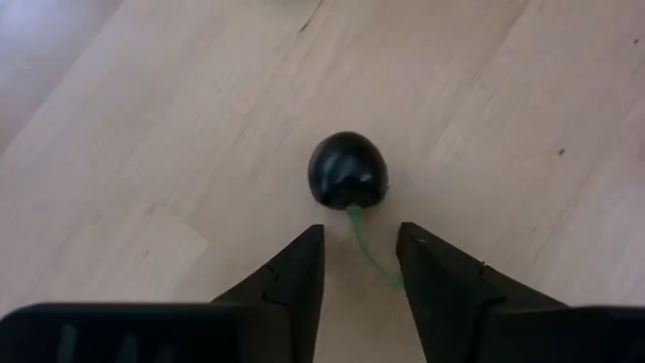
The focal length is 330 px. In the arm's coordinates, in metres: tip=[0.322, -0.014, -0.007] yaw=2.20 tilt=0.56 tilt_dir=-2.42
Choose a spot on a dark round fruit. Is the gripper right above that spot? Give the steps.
Dark round fruit: pixel (347, 168)
Going straight down, the gripper lands at: (355, 241)
Offset right in the picture ≈ -0.002 m
Offset up in the picture ≈ 0.019 m
Picture right, in the arm's axes = (cos(yaw), sin(yaw)) = (cos(2.20), sin(2.20)) = (-0.589, 0.808)
Picture up, in the arm's axes = (-sin(yaw), cos(yaw)) = (-0.808, -0.589)
Move = offset right · picture right + offset up · picture up = -0.002 · (-0.589, 0.808) + 0.019 · (-0.808, -0.589) = (-0.014, -0.013) m
Target = tip + move = (0.322, -0.014) + (-0.014, -0.013) = (0.308, -0.027) m
Length of the move = √((-0.014)² + (-0.013)²) = 0.019 m
Lined up (within 0.02 m)? 0.019 < 0.02, so yes
